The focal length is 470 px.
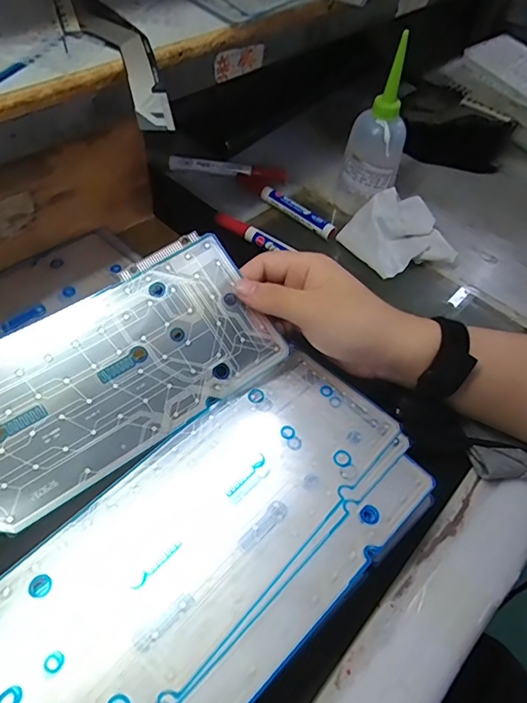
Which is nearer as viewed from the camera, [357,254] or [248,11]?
[248,11]

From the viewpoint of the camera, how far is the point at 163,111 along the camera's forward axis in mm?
288

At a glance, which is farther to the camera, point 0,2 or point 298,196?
point 298,196

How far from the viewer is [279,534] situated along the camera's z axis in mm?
279

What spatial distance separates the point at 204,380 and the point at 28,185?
9.11 inches

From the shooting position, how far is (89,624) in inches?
9.62

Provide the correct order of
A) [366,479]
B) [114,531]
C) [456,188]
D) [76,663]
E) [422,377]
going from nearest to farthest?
[76,663], [114,531], [366,479], [422,377], [456,188]

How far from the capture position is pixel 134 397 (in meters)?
0.313

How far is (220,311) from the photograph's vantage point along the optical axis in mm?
338

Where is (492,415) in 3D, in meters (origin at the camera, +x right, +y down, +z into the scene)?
(0.172, 0.048, 0.351)

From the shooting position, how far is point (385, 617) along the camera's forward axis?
29.8 cm

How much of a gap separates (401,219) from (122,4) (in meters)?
0.335

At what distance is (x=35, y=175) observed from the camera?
39.0cm

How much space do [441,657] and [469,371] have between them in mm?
181

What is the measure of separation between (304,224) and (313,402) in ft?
0.853

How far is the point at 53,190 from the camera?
0.408 meters

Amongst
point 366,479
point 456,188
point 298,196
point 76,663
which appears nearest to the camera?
point 76,663

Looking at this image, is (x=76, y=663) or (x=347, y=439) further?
(x=347, y=439)

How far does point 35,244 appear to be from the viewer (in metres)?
0.424

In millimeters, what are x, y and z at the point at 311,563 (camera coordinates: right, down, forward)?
(28, 123, 270)

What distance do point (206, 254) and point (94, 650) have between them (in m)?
0.251

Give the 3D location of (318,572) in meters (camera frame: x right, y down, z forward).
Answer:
(0.031, 0.127, 0.268)

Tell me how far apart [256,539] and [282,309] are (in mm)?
151
